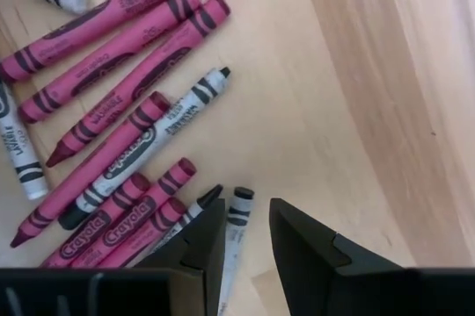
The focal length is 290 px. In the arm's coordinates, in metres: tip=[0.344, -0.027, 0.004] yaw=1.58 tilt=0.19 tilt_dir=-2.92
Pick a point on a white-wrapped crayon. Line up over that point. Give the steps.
White-wrapped crayon: at (231, 241)
Spot straight below the gripper: (251, 204)
Offset right in the image ≈ -0.007 m
Offset up in the image ≈ -0.017 m
Image right, in the arm's axes = (cos(yaw), sin(yaw)) = (cos(1.58), sin(1.58)) = (-0.009, 1.000)
Image up, in the arm's axes = (-sin(yaw), cos(yaw)) = (-1.000, -0.009)
Move = offset right · image right + offset up · image up = -0.007 · (-0.009, 1.000) + (-0.017) · (-1.000, -0.009) = (0.017, -0.007) m
Goal = tip + move = (0.344, -0.027) + (0.017, -0.007) = (0.361, -0.034) m
Length of the move = √(0.017² + (-0.007)²) = 0.018 m
Lined up before moving (within 0.02 m)? 0.018 < 0.02, so yes
